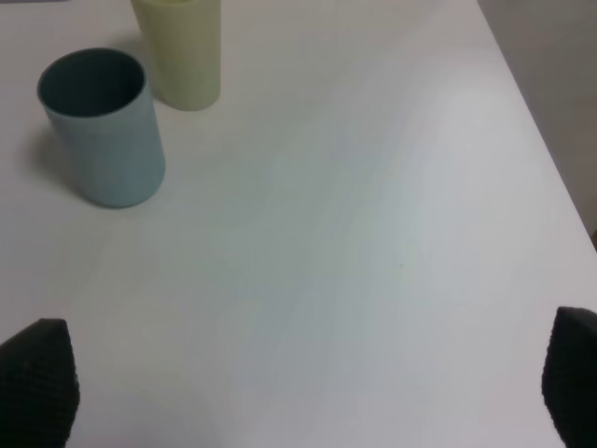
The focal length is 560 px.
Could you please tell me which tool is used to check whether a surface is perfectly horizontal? A spirit level
How far in the gripper's pointing direction does the pale yellow-green cup @ (179, 51) lie beyond the fingertips, in cm? 35.1 centimeters
The pale yellow-green cup @ (179, 51) — how much sideways and how much up or down to line up, in cm? 9.2 centimeters to the left, 3.3 centimeters up
The teal cup @ (103, 130) sideways from the fingers: how far, in cm? 12.4 centimeters to the left
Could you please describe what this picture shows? A smooth, pale tabletop is seen from above, with a blue-green cup and a partly cut-off yellow-green cup near the upper left, and dark gripper tips at the left and right edges.
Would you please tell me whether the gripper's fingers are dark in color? Yes, the gripper's fingers are black.
Measured only along the gripper's pointing direction, how far away from the fingertips is the teal cup @ (103, 130), in cm? 25.0 centimeters
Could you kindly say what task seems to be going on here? The gripper may be getting ready to pick up or move a cup, though it isn't holding anything between its fingers yet.
